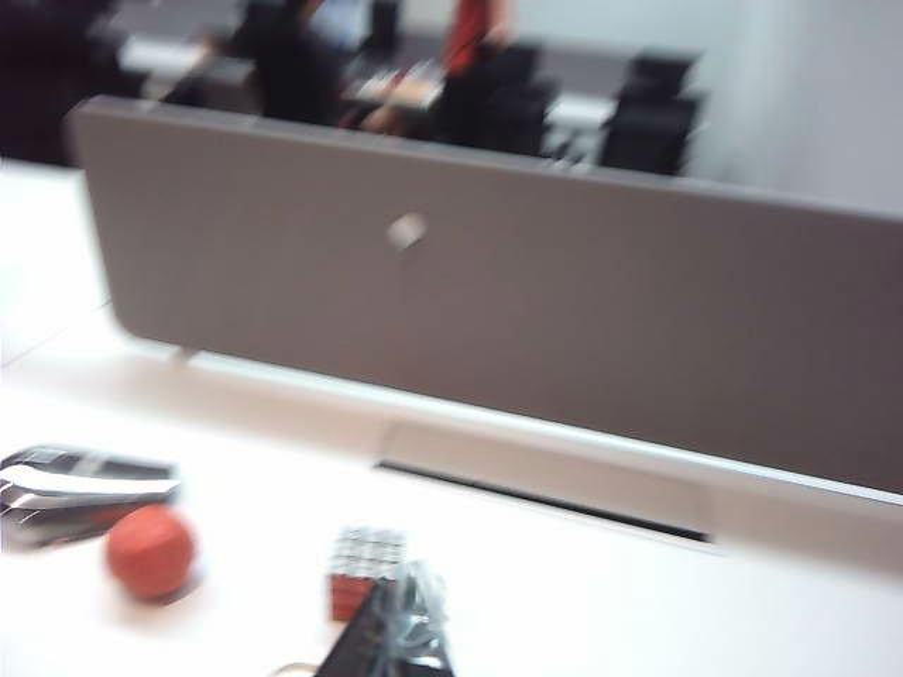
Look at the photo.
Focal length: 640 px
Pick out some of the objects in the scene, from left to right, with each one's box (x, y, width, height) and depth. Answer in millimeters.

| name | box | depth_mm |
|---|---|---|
| black office chair | [0, 0, 144, 166] | 1729 |
| gray desk divider panel | [71, 99, 832, 393] | 693 |
| red ball | [106, 505, 89, 93] | 526 |
| rubik's cube | [329, 527, 76, 95] | 547 |
| black office chair | [597, 54, 104, 121] | 1984 |

